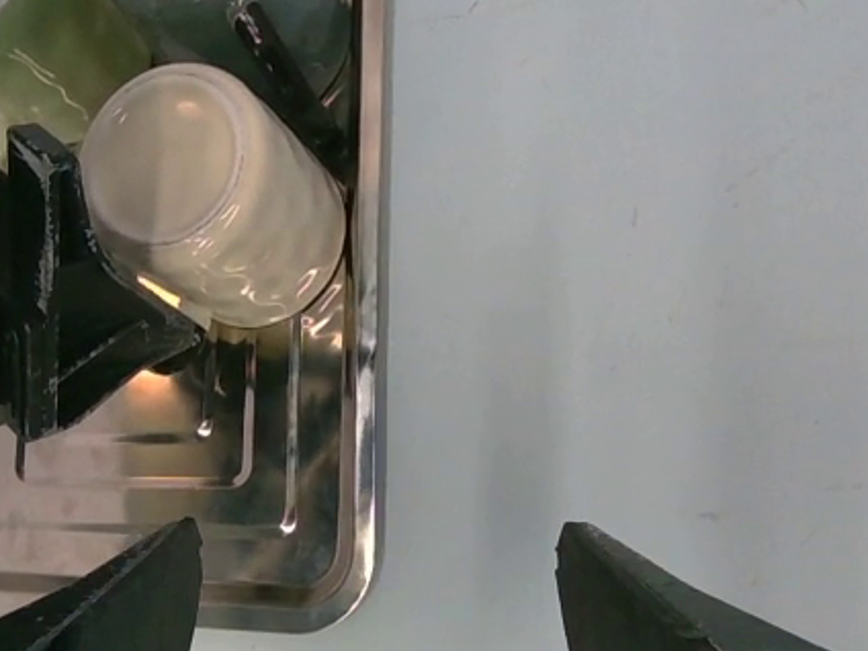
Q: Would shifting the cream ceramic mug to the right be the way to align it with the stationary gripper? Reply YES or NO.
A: YES.
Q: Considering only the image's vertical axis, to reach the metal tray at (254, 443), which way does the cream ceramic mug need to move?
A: Down.
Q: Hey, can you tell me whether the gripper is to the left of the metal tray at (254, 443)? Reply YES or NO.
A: NO.
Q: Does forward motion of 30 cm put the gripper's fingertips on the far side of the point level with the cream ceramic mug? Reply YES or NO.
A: YES.
